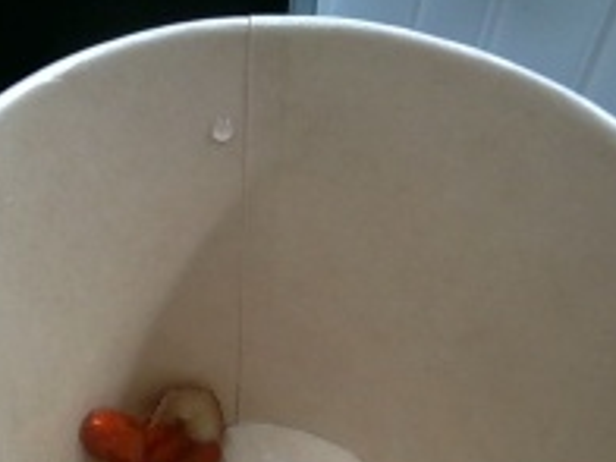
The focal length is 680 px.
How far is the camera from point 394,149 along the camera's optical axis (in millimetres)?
108

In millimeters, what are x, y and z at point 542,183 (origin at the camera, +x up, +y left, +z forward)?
(6, -30, 96)

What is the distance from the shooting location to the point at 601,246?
0.296 feet

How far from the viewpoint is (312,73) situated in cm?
10.3

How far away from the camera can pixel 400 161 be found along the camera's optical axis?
0.11 metres

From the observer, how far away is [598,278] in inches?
3.58

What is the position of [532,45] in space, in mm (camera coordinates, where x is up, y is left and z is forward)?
(40, -48, 163)

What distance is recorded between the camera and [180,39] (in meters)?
0.10

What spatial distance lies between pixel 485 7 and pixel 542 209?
9.2 cm

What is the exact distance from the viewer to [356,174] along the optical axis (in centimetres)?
11.5

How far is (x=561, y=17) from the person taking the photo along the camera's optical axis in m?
0.16

